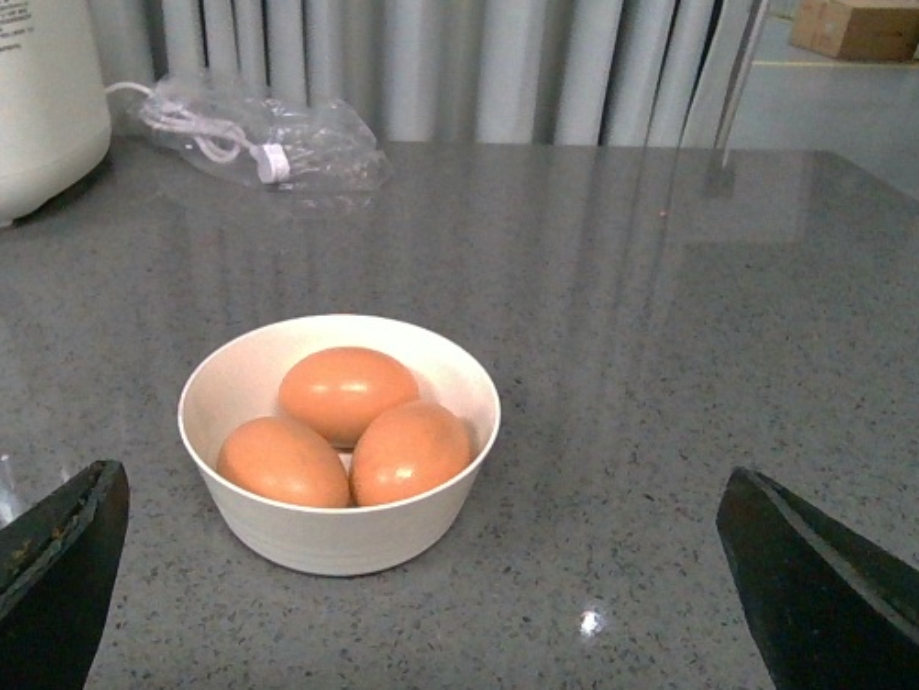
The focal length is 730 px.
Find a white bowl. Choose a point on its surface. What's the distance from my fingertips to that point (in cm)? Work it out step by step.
Where the fingertips would meet: at (410, 488), depth: about 10.0 cm
White bowl: at (232, 389), depth: about 29.7 cm
Ahead = object depth - fingertip depth = 29.7 - 10.0 = 19.7 cm
Right of the fingertips: about -5.7 cm
Down from the fingertips: about 0.4 cm
Straight-line distance = sqrt(ahead^2 + right^2 + down^2) = sqrt(19.7^2 + (-5.7)^2 + 0.4^2) = 20.5 cm
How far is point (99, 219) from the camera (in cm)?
54.4
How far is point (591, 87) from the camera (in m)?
0.701
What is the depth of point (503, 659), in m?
0.234
